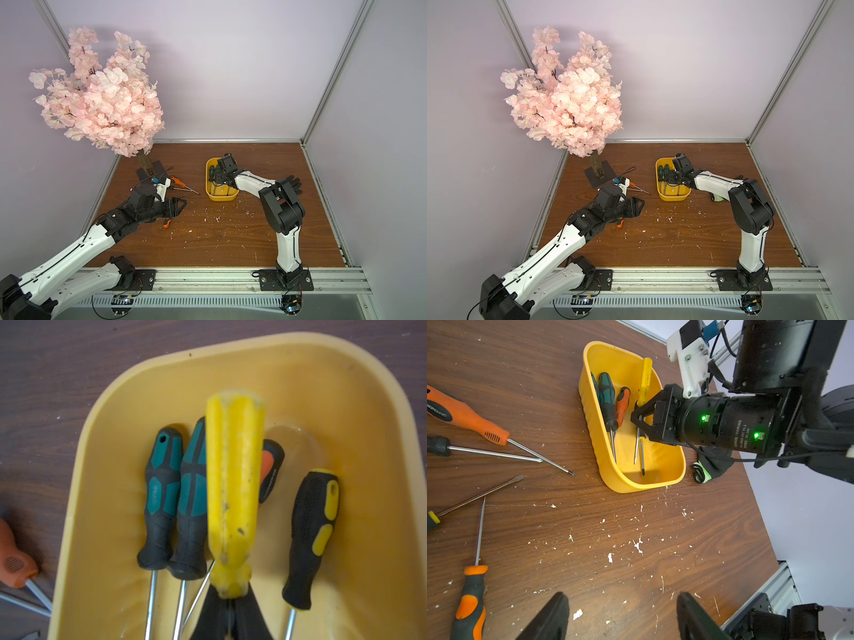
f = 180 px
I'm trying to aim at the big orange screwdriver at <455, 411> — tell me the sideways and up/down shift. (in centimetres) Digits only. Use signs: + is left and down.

18.9, -7.3

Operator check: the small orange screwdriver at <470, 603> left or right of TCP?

left

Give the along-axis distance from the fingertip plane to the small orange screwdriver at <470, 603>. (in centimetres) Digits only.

5.1

